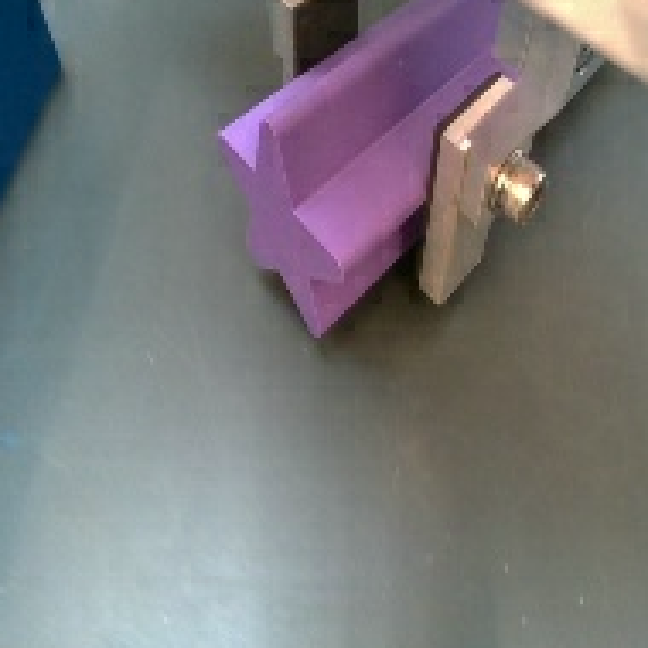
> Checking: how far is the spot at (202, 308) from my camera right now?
around 0.144m
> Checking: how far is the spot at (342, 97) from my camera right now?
around 0.124m
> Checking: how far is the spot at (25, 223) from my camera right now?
around 0.157m
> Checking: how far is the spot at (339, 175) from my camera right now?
around 0.123m
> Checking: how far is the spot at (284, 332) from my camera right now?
around 0.140m
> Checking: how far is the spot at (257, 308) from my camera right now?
around 0.144m
